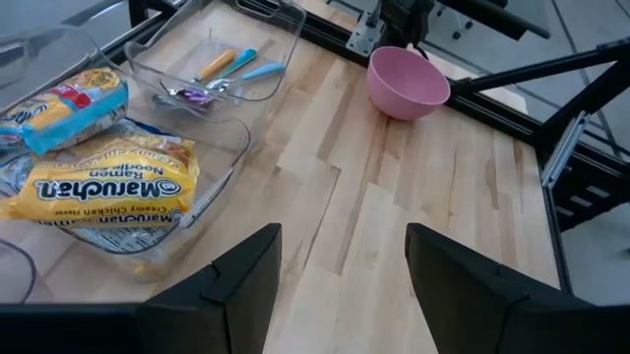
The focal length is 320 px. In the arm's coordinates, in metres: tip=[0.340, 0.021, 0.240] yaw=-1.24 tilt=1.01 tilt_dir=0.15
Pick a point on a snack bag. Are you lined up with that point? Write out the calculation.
Snack bag: pixel (71, 112)
Going straight down, the gripper lands at: (254, 350)
Error right in the image: about -0.194 m
Error up in the image: about 0.163 m
Image right, in the arm's axes = (cos(yaw), sin(yaw)) = (cos(-1.24), sin(-1.24)) = (0.325, -0.946)
Image up, in the arm's axes = (-sin(yaw), cos(yaw)) = (0.946, 0.325)
Move = error right * image right + error up * image up = -0.194 * (0.325, -0.946) + 0.163 * (0.946, 0.325) = (0.091, 0.236) m
New position = tip + move = (0.340, 0.021) + (0.091, 0.236) = (0.431, 0.257) m
Distance to move = sqrt(0.091^2 + 0.236^2) = 0.253 m
Lined up (within 0.02 m)? 0.253 >= 0.02, so no
